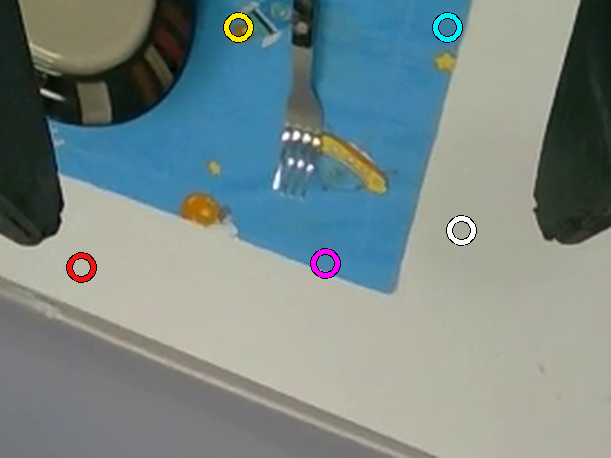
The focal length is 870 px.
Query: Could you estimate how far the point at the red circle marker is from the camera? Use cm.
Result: 71.4 centimeters
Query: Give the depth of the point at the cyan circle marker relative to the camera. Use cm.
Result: 46.6 centimeters
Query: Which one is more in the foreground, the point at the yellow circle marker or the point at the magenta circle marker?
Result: The point at the yellow circle marker
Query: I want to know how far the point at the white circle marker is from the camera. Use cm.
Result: 54.0 centimeters
